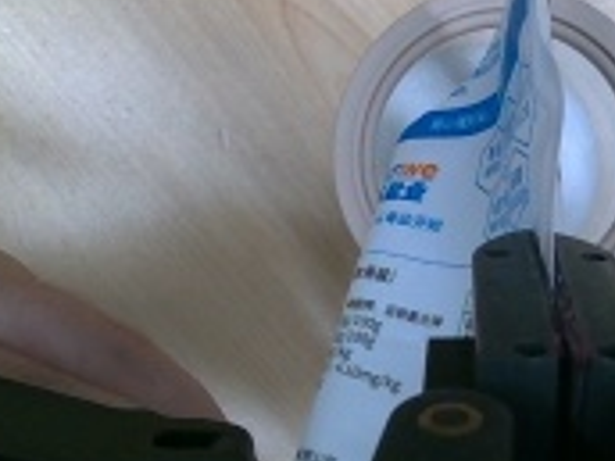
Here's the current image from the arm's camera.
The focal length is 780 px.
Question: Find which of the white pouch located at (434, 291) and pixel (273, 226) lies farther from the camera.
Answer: The more distant is pixel (273, 226).

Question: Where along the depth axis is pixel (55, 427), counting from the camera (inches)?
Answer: That's 5.1 inches.

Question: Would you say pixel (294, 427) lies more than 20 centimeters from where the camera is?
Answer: yes

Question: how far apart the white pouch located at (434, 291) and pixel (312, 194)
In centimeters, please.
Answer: Around 13.6 centimeters, point to point.

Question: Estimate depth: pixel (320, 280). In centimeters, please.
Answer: Approximately 27.6 centimeters.

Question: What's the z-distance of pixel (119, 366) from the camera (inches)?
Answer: About 7.1 inches.

